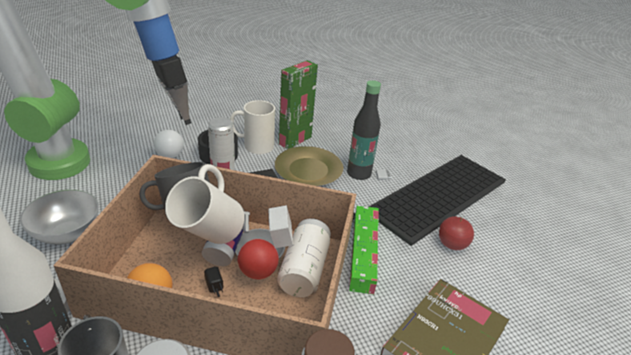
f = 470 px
Compare the depth of the book at pixel (447, 337) and the bowl at pixel (59, 215). Which is farther?

the bowl

distance from camera to point (464, 204)?

roughly 1038 millimeters

From this vantage point, how far off is the bottle at pixel (365, 135)?

roughly 1032 millimeters

Point (207, 332): more than 400 millimeters from the lens or not? Answer yes or no.

yes

Between the plug at pixel (214, 280) and point (448, 51), how much farther out is the latter?

roughly 1028 millimeters

How much distance separates the camera from point (549, 323)?

roughly 812 millimeters

Point (178, 153) — depth?

roughly 1096 millimeters

